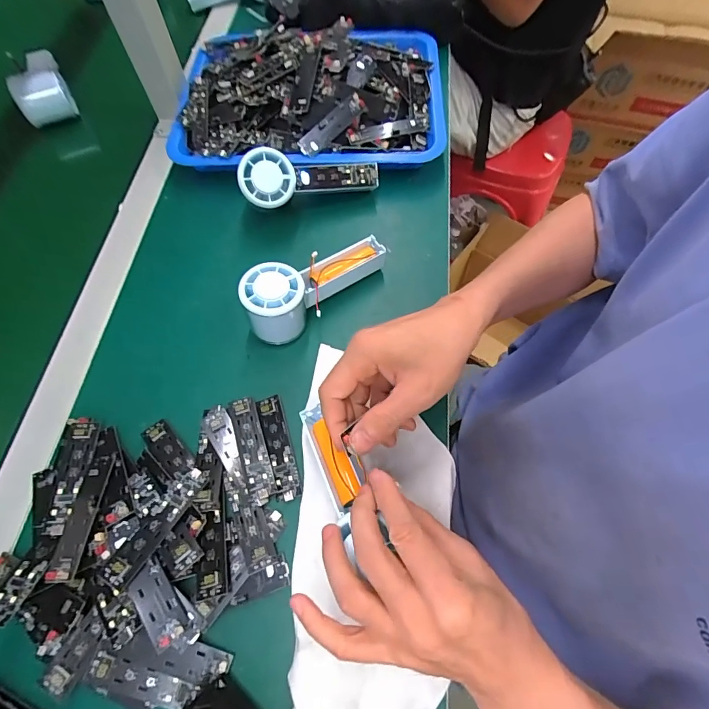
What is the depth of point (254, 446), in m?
0.34
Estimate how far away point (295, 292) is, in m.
0.36
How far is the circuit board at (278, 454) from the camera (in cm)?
34.9
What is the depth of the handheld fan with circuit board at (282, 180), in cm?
43.9
